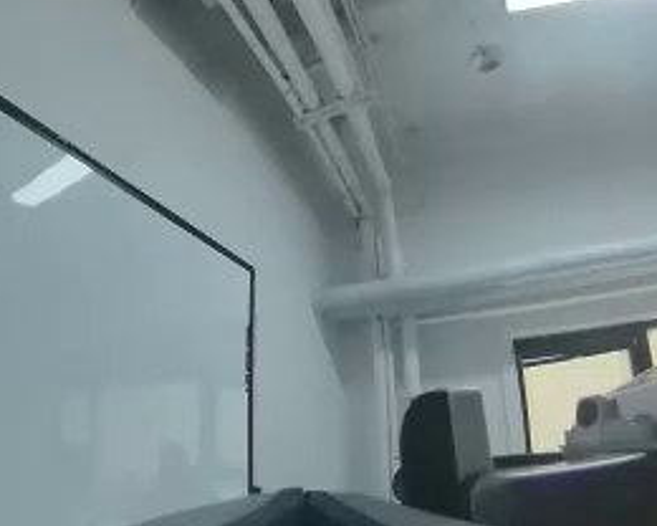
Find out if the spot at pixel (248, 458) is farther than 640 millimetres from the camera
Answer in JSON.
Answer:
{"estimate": true}
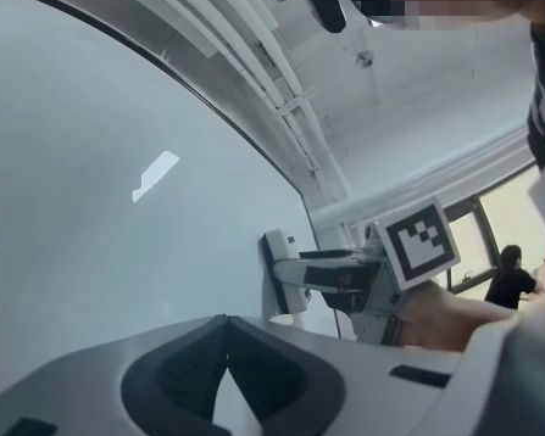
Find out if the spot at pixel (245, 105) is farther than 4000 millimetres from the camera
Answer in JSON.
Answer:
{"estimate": false}
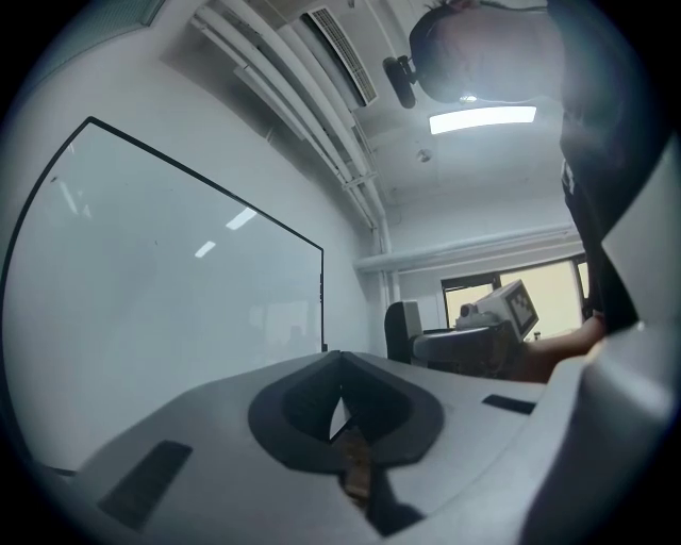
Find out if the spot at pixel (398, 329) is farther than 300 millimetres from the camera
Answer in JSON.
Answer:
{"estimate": false}
